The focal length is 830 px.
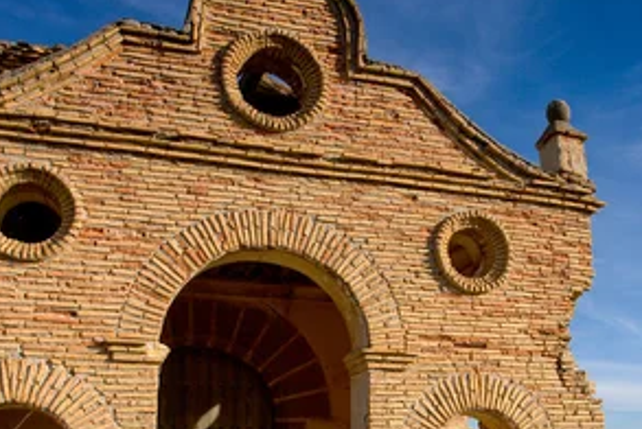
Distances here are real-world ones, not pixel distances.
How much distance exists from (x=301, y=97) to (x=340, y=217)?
5.25ft

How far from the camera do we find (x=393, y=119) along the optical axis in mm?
9904

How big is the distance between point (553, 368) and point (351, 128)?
3640 mm

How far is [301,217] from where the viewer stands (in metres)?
9.07

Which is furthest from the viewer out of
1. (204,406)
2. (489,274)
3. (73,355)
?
(204,406)

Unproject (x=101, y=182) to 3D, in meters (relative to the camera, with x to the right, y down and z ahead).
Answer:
(-2.16, -0.30, 8.59)

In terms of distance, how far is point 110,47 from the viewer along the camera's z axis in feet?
29.9

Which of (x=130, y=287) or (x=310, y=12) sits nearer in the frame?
(x=130, y=287)

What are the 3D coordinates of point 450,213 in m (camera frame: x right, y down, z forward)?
(1.51, -0.01, 9.66)

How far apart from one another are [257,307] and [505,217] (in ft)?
13.1

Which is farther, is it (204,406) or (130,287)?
(204,406)

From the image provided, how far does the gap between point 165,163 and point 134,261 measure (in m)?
1.11

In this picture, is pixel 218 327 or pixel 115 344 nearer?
pixel 115 344

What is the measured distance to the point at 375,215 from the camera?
9.34 m

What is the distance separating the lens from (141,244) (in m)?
8.49

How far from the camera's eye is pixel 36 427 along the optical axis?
10493 mm

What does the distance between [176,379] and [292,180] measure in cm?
406

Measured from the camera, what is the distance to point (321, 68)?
32.0 feet

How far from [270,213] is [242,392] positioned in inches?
156

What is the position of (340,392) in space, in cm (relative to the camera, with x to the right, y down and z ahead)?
(29, 258, 1191)

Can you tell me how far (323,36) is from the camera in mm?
9963

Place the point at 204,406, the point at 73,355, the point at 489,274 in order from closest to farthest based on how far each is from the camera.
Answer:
1. the point at 73,355
2. the point at 489,274
3. the point at 204,406

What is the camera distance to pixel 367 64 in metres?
9.93
